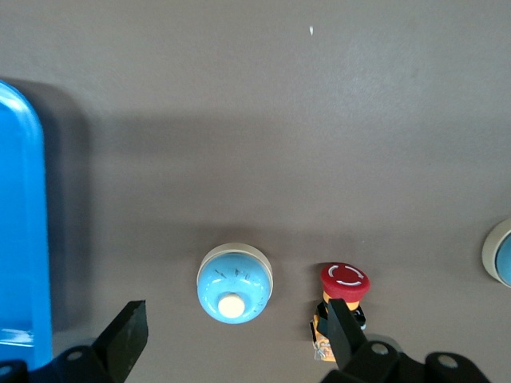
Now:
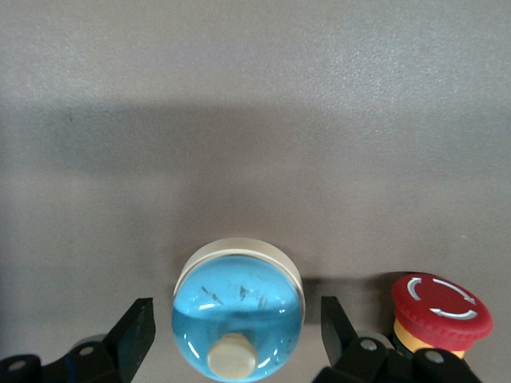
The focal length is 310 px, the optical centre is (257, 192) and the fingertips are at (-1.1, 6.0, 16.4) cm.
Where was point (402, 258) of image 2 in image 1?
[328, 254]
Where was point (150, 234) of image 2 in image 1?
[184, 239]
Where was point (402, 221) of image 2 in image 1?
[327, 232]
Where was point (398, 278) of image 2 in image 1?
[325, 266]
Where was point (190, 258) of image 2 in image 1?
[207, 254]
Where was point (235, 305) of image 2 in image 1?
[233, 279]
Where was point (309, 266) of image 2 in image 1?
[275, 259]
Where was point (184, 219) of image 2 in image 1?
[203, 226]
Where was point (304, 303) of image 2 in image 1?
[272, 281]
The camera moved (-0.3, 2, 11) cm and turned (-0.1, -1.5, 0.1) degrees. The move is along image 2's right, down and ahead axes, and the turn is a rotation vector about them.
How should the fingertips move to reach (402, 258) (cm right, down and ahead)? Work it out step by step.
Same point in image 1: (328, 254)
Lens distortion: small
Corrected for the turn = (328, 254) rotated by (0.1, 1.5, -0.1) degrees = (337, 254)
Shift in x = 337 - 402 = -65 px
Pixels from centre = 337 - 257 = 80 px
Depth = (focal length * move right - pixels from centre * move ahead) / shift = (310 * (-0.3) - 80 * 11) / (-65) = (-93 - 880) / (-65) = -973 / (-65) = 15.0 cm
Right of the camera = (x - centre x) * depth / focal length = (402 - 257) * 15.0 / 310 = 7.0 cm
Down from the camera = (y - centre y) * depth / focal length = (258 - 192) * 15.0 / 310 = 3.2 cm
From the fingertips = (right, down, depth) - fingertips = (7.0, 3.2, 15.0) - (-1.1, 6.0, 16.4) = (8.1, -2.8, -1.4) cm
Between the fingers? no
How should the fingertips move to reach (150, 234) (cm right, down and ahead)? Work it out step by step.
Same point in image 1: (184, 239)
Lens distortion: small
Corrected for the turn = (184, 239) rotated by (0.1, 1.5, -0.1) degrees = (193, 238)
Shift in x = 193 - 150 = 43 px
Pixels from centre = 193 - 257 = -64 px
Depth = (focal length * move right - pixels from centre * move ahead) / shift = (310 * (-0.3) - (-64) * 11) / 43 = (-93 - (-704)) / 43 = 611 / 43 = 14.2 cm
Right of the camera = (x - centre x) * depth / focal length = (150 - 257) * 14.2 / 310 = -4.9 cm
Down from the camera = (y - centre y) * depth / focal length = (234 - 192) * 14.2 / 310 = 1.9 cm
From the fingertips = (right, down, depth) - fingertips = (-4.9, 1.9, 14.2) - (-1.1, 6.0, 16.4) = (-3.8, -4.1, -2.2) cm
Between the fingers? no
